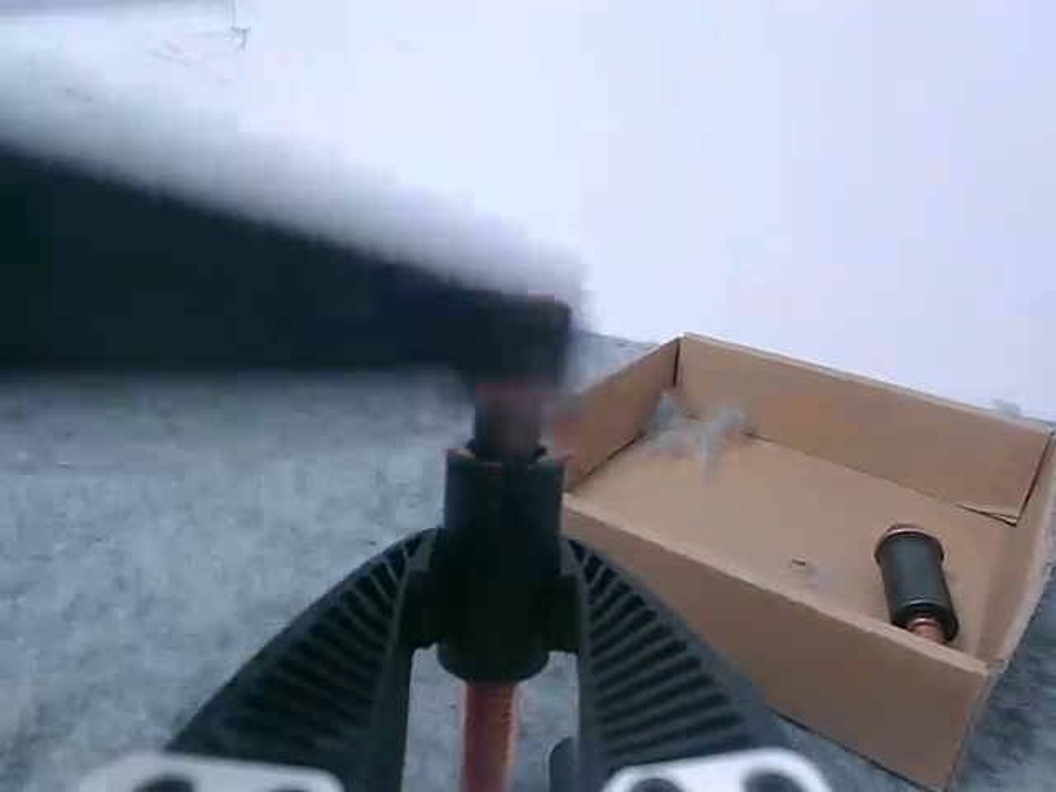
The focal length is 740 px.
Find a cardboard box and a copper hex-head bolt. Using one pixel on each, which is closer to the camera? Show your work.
Cardboard box: at (756, 548), depth ~ 27.4 cm
Copper hex-head bolt: at (911, 556), depth ~ 23.5 cm
Comparison: 23.5 < 27.4
Closer: copper hex-head bolt
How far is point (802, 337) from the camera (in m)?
0.430
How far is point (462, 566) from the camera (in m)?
0.113
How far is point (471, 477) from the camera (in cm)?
11.0
